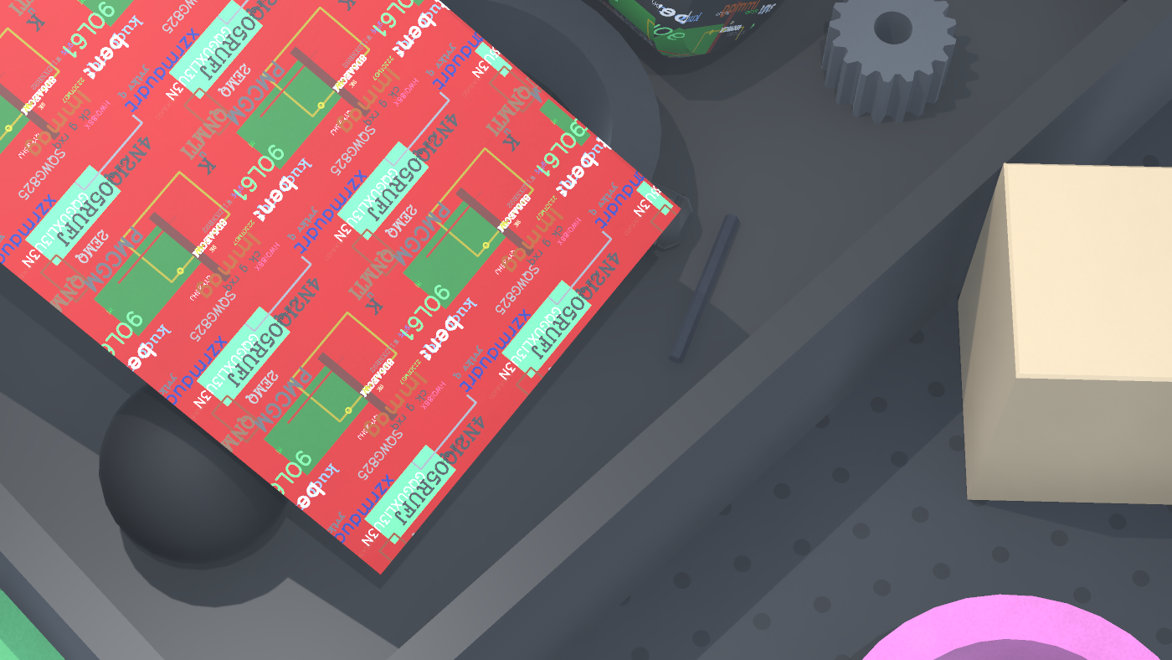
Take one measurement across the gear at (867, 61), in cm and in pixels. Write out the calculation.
Physical size: about 3.8 cm
Edge pixels: (822, 61), (949, 61)
Size in pixels = 949 - 822 = 127 px
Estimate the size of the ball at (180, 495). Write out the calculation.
Physical size: about 4.8 cm
Edge pixels: (105, 433), (246, 549)
Size in pixels = sqrt((246 - 105)^2 + (549 - 433)^2) = 183 px
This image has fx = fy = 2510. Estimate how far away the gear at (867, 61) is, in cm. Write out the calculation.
Distance = focal length * physical size / size in pixels = 2510 * 3.8 / 127 = 75.1 cm
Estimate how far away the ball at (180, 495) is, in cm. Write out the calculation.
Distance = focal length * physical size / size in pixels = 2510 * 4.8 / 183 = 65.8 cm
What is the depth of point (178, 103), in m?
0.64
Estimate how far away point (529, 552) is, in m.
0.62
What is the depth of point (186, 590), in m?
0.69
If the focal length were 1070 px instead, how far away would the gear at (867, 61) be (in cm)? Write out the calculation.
Distance = focal length * physical size / size in pixels = 1070 * 3.8 / 127 = 32.0 cm
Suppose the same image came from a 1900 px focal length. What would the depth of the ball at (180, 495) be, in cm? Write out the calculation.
Distance = focal length * physical size / size in pixels = 1900 * 4.8 / 183 = 49.8 cm
